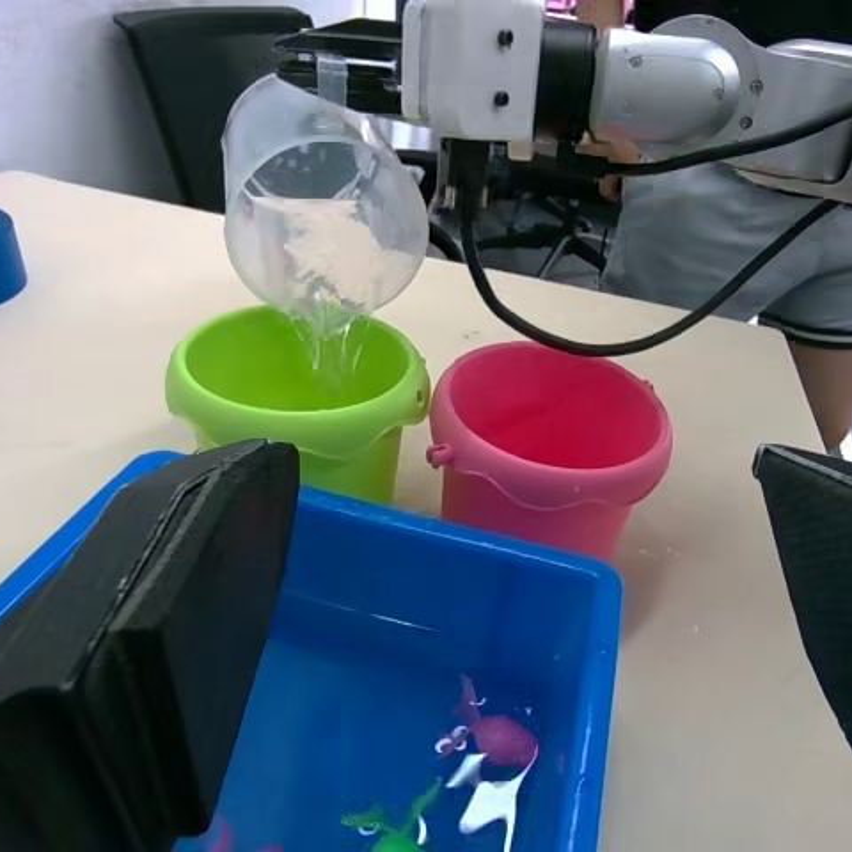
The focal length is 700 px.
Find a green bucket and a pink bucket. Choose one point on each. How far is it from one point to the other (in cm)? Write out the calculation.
Green bucket: pixel (300, 393), depth: about 37.2 cm
Pink bucket: pixel (551, 441), depth: about 37.0 cm
Gap across the image: about 13.6 cm
Depth gap = 37.2 - 37.0 = 0.2 cm
Total distance = sqrt(gap across the image^2 + depth gap^2) = sqrt(13.6^2 + 0.2^2) = 13.6 cm
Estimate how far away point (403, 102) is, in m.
0.266
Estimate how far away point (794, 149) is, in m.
0.288
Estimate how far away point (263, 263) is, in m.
0.310
